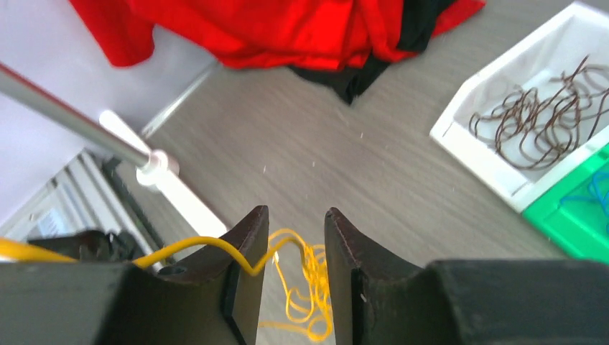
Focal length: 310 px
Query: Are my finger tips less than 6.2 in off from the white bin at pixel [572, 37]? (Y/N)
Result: N
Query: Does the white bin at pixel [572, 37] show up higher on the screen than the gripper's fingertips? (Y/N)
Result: Y
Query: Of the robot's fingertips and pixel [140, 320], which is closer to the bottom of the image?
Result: pixel [140, 320]
